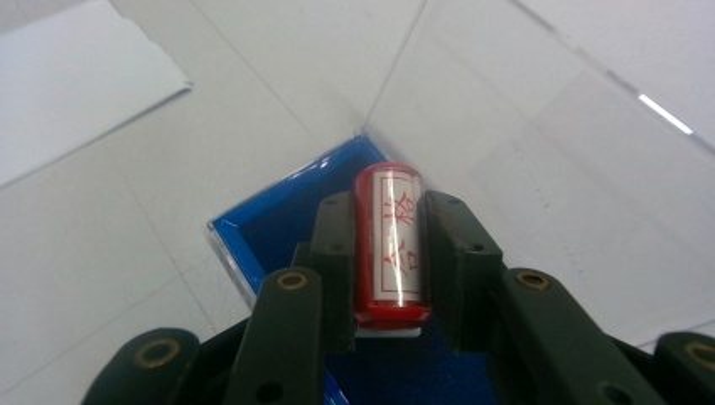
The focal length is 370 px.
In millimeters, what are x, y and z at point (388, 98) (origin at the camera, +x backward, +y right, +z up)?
(-213, 18, 60)

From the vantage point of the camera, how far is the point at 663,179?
0.644 feet

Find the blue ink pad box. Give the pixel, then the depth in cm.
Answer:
(279,223), 16.2 cm

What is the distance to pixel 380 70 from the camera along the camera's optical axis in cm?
22.2

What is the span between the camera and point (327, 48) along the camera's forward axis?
229 mm

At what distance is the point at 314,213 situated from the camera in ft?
0.540

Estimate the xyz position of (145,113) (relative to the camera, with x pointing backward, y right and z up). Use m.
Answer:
(-0.203, -0.117, 0.049)

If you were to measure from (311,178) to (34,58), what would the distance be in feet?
0.628

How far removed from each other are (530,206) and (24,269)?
0.242 metres

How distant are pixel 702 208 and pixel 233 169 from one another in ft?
0.804

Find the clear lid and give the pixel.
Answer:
(523, 152)

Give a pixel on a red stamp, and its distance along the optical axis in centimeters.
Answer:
(388, 245), 9.1 centimeters

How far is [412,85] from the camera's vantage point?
0.217 metres

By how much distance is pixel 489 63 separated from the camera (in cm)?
22.7

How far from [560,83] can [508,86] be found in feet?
0.111

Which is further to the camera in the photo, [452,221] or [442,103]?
[442,103]

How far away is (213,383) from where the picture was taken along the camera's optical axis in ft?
0.204

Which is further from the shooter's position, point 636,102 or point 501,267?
point 636,102

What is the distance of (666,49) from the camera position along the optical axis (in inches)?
9.44

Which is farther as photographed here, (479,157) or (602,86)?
(602,86)
